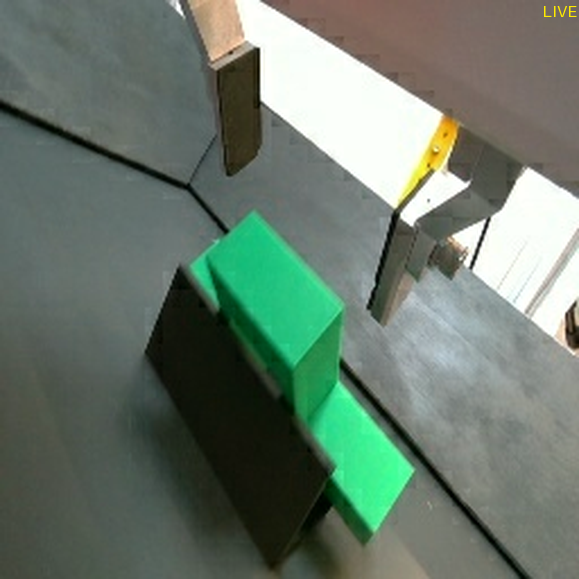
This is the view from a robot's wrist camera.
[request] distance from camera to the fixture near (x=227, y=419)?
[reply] 7.1 in.
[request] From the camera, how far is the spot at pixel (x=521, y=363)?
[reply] 15.2 in.
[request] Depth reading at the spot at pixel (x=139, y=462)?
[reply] 6.3 in.
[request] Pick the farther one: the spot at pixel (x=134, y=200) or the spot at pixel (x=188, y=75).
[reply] The spot at pixel (x=188, y=75).
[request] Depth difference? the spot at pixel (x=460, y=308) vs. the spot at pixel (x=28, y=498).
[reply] 11.7 in.
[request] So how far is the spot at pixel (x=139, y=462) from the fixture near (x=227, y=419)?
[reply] 1.7 in.
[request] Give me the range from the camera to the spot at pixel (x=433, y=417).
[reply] 14.3 in.
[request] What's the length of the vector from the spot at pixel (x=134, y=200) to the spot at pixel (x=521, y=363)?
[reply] 17.6 in.
